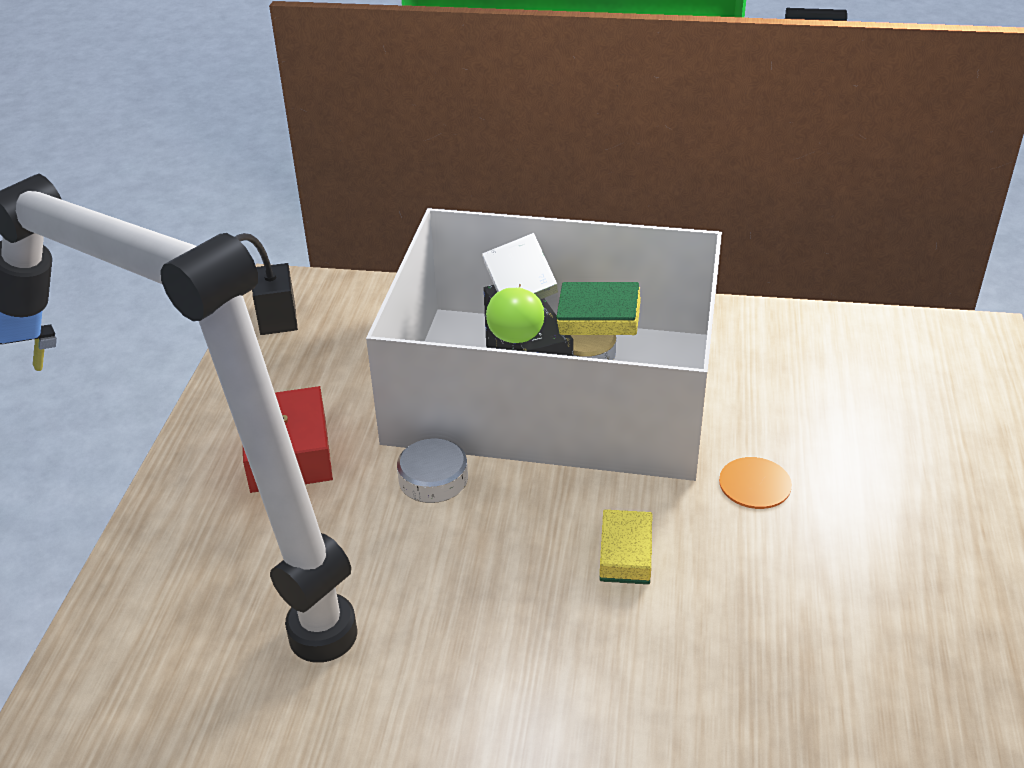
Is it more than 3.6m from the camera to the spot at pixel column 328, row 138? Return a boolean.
false
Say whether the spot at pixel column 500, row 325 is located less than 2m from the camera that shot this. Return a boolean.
true
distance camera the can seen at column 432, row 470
Its depth is about 1.41m.
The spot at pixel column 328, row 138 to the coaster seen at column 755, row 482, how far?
Estimated: 0.97m.
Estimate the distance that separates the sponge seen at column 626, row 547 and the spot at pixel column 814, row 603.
That's roughly 0.21m.
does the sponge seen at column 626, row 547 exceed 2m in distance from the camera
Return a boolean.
false
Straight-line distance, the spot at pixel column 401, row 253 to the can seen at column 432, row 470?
The distance is about 0.77m.
